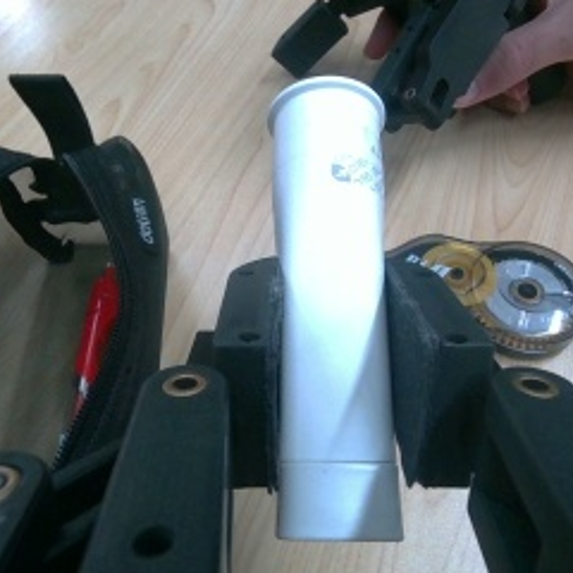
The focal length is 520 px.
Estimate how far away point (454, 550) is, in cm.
16.8
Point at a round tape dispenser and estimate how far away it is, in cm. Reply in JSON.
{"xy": [504, 292], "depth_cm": 20.4}
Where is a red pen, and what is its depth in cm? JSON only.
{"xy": [91, 333], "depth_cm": 20.4}
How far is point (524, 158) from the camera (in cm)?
26.2
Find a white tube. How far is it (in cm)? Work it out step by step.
Pixel: (330, 297)
Opposite edges: (320, 77), (340, 537)
Span in the image = sqrt((340 - 320)**2 + (537 - 77)**2) = 460 px
Real span ~ 8.7 cm
Depth = focal length * real span / span in the image = 520 * 8.7 / 460 = 9.8 cm
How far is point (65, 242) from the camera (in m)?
0.238
